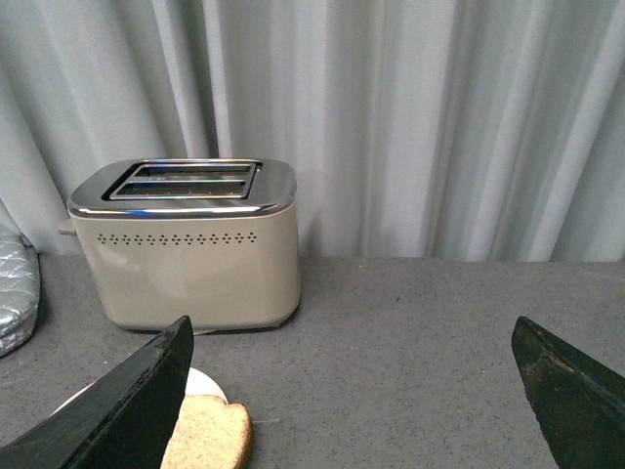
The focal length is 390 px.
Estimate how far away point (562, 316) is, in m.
0.52
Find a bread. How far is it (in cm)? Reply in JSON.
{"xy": [206, 430], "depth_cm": 35.0}
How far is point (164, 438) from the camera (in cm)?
8.5
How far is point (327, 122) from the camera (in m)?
0.55
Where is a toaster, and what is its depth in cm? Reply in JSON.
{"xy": [190, 244], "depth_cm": 41.3}
